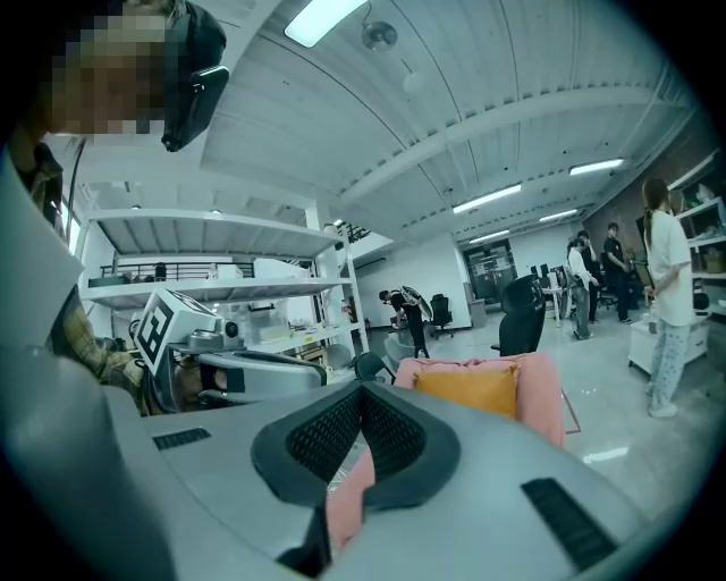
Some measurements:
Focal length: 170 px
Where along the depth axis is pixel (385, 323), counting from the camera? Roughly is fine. Estimated at 5.38 m.
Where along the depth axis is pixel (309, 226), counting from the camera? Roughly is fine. Estimated at 2.04 m.
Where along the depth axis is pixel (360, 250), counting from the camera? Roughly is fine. Estimated at 4.67 m.
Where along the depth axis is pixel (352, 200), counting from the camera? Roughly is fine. Estimated at 2.29 m.
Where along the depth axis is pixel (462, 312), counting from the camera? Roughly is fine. Estimated at 4.19 m.
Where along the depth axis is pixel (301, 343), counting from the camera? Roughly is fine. Estimated at 1.10 m.
